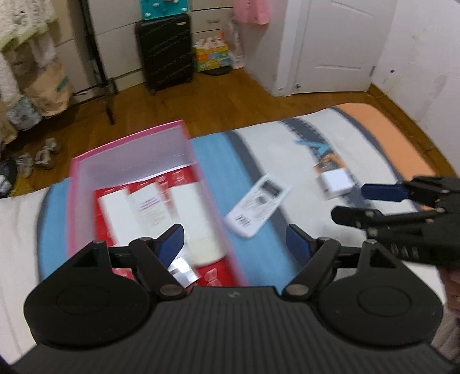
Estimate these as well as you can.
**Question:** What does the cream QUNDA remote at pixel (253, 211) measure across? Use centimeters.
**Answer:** Something like 5.5 cm.

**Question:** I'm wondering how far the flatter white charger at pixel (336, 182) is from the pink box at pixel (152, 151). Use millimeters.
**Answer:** Roughly 341 mm.

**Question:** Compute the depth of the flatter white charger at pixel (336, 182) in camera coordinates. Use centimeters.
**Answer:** It's roughly 37.2 cm from the lens.

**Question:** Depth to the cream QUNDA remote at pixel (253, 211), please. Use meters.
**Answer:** It's 0.346 m away.

